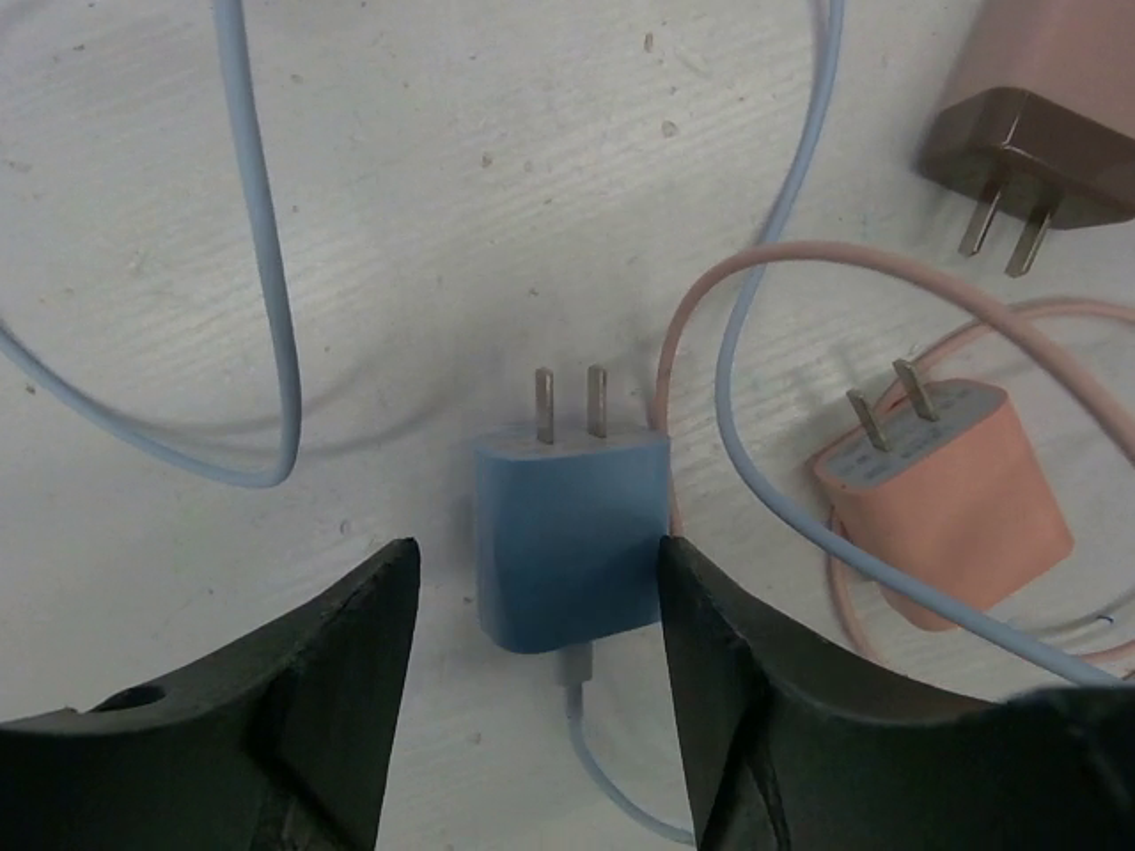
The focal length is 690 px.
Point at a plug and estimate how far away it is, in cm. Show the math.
Position in the image: (573, 504)
Edge pixels: (476, 509), (667, 509)
Size in pixels = 667 - 476 = 191 px
Actual size ≈ 4.0 cm
Depth = focal length * actual size / size in pixels = 690 * 4.0 / 191 = 14.5 cm
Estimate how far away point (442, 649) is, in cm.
17.9
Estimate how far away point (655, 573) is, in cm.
14.9
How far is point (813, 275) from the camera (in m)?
0.16
